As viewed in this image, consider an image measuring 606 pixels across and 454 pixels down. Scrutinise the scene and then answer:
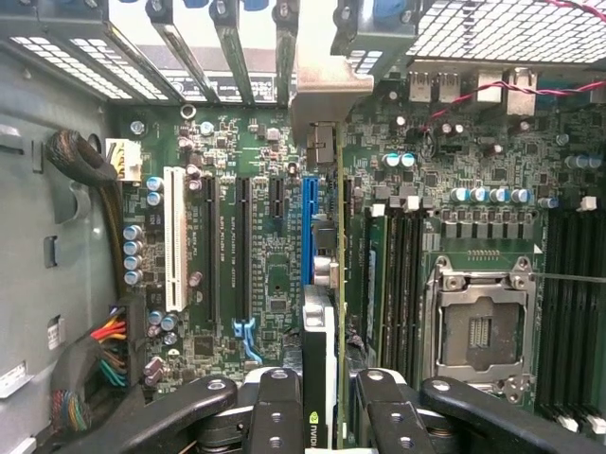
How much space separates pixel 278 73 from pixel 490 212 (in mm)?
163

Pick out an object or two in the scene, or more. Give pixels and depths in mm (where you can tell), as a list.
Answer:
- graphics card (320, 332)
- motherboard (269, 283): 239 mm
- bare processor socket (480, 326): 248 mm

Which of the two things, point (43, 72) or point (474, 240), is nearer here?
point (43, 72)

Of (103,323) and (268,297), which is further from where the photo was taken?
(268,297)

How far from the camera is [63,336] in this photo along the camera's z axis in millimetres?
181

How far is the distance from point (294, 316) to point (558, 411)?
19.1 centimetres

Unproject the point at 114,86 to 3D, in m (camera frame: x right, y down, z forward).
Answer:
(-0.096, -0.074, 0.189)

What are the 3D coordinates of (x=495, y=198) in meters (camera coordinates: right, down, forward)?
(0.123, -0.021, 0.236)

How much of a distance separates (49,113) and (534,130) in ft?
0.91

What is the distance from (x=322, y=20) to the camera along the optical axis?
4.85 inches

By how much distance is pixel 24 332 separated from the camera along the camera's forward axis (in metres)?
0.15

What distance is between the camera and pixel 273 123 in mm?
231

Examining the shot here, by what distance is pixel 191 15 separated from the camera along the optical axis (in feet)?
0.40

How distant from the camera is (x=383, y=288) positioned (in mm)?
211

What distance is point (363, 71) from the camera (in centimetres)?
16.1

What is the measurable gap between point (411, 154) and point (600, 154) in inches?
5.08

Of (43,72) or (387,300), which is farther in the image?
(387,300)

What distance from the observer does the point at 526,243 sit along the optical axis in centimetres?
24.7
